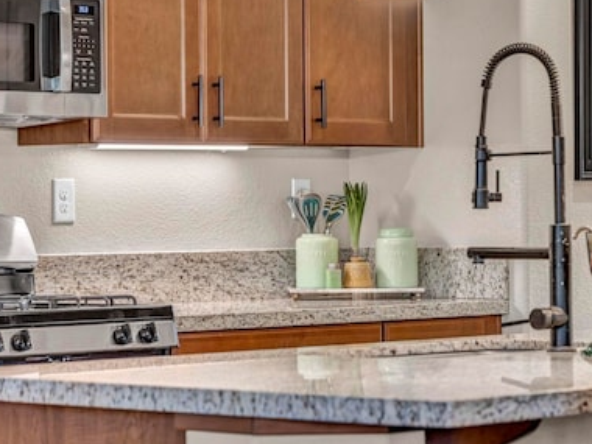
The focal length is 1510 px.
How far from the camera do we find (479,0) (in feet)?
14.8

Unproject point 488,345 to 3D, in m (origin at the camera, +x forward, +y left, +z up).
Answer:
(2.84, -0.36, -0.23)

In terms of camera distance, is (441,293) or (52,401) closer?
(52,401)

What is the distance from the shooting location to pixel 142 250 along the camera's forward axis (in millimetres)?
4480

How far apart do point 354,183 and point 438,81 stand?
19.0 inches

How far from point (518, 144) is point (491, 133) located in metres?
0.14

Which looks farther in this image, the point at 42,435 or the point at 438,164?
the point at 438,164

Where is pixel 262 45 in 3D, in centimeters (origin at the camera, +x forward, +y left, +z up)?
(433, 10, 51)

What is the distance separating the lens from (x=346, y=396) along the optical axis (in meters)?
1.88

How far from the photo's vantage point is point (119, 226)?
175 inches

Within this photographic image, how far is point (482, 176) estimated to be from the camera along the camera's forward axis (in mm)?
2875

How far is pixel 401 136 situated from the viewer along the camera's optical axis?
15.0ft

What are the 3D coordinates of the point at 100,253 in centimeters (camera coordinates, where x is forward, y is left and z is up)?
(439, 57, -9)

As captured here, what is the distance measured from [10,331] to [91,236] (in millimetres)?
863

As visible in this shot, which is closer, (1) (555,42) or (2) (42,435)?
(2) (42,435)

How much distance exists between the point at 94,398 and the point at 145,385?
0.27 ft

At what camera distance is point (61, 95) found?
12.9 feet

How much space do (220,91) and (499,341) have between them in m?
1.59

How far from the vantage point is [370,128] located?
4.52m

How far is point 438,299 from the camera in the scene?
14.9 feet

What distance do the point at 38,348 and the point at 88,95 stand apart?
2.46 feet
